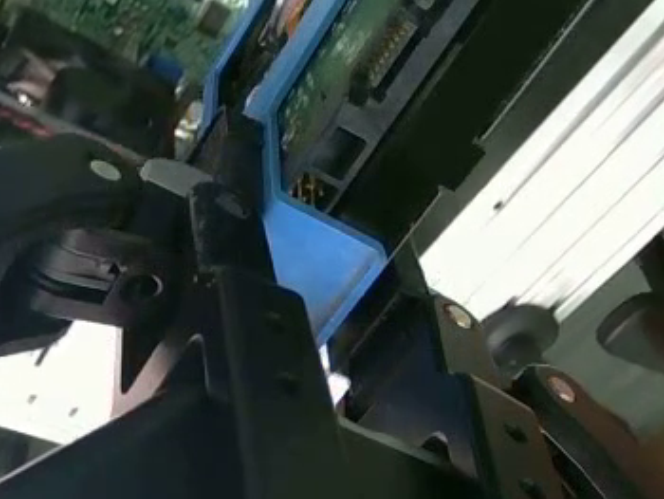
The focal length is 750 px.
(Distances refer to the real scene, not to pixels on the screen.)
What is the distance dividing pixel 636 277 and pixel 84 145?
3.059 feet

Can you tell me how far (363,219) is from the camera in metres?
0.14

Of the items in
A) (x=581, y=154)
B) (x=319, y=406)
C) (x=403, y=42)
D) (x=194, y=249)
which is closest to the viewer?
(x=319, y=406)

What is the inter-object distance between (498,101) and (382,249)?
0.03 metres

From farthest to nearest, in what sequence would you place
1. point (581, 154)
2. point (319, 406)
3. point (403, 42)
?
1. point (581, 154)
2. point (403, 42)
3. point (319, 406)

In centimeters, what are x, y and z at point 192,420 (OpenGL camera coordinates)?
(-1.6, -1.9, -8.3)

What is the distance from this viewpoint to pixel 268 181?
5.26 inches

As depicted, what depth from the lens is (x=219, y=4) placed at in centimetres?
45.4

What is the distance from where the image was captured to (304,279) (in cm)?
13.6

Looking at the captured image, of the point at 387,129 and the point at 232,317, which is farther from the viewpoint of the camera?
the point at 387,129

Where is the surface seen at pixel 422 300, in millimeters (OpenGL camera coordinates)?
(16, -9, -136)

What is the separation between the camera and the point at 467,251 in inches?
25.16

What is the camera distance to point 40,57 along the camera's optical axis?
0.36 m

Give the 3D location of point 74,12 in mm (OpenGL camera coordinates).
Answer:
(-157, 145, -442)

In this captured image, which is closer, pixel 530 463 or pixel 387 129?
pixel 530 463

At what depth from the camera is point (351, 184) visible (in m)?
0.14

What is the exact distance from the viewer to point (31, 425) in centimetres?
69.3

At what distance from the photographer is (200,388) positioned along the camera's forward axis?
8.7cm

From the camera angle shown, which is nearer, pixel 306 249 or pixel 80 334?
pixel 306 249

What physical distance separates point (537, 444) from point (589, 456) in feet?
0.07

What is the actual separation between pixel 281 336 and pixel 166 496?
24 millimetres

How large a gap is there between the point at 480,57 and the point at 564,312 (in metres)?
0.61
